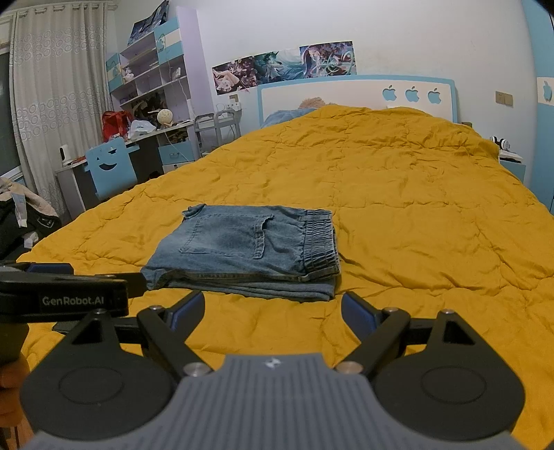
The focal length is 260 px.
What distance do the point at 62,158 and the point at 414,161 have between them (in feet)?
8.694

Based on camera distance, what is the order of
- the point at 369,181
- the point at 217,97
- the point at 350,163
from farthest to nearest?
the point at 217,97 → the point at 350,163 → the point at 369,181

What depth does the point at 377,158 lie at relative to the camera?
972 millimetres

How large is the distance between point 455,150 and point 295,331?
1.186m

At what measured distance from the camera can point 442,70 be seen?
131.5 centimetres

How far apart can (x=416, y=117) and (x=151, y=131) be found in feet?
7.045

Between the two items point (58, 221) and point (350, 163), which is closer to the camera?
point (350, 163)

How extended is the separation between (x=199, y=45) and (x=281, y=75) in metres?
0.851

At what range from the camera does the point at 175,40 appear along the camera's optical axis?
64.46 inches

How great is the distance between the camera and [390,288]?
37.3cm

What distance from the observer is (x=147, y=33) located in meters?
1.690

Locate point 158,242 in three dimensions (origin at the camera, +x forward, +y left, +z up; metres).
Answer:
(0.606, 0.298, -0.021)

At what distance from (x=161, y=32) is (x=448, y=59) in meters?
2.345

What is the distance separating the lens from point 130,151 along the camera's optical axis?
1.932 meters

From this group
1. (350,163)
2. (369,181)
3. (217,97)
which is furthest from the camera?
(217,97)

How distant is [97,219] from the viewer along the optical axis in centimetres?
75.5

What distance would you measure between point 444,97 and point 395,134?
77.5 cm

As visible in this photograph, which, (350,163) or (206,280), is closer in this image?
(206,280)

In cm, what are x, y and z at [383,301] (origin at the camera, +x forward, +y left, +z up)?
(35.2, -15.8, -10.0)

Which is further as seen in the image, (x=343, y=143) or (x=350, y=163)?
(x=343, y=143)

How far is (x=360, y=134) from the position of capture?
1.236 metres

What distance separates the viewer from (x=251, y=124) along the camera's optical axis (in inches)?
83.71

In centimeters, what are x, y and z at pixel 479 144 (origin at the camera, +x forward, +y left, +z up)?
(95.7, -102.5, 44.9)
